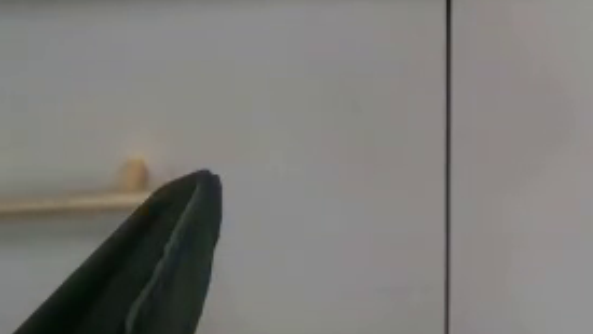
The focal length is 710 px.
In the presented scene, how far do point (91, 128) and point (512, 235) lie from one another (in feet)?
0.743

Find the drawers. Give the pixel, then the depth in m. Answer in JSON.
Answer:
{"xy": [9, 76], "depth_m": 0.331}

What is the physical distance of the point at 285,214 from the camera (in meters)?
0.385

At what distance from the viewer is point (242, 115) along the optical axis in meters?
0.340

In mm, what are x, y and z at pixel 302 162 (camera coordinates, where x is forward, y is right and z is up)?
(359, 4, 2)

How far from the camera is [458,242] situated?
0.395m

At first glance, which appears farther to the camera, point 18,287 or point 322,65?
point 18,287

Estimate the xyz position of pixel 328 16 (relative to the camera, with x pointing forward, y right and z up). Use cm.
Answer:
(30.0, 1.4, 6.3)

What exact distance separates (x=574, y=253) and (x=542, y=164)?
0.260 feet

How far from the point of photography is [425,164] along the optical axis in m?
0.356

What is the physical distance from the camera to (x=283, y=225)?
0.390 meters

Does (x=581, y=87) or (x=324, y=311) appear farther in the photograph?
(x=324, y=311)

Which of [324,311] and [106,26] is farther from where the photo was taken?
[324,311]

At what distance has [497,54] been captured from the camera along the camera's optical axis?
306 mm

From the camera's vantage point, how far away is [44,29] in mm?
312

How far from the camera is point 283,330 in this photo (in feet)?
1.499

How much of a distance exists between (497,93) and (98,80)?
0.583 ft

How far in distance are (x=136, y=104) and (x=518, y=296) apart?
253 millimetres
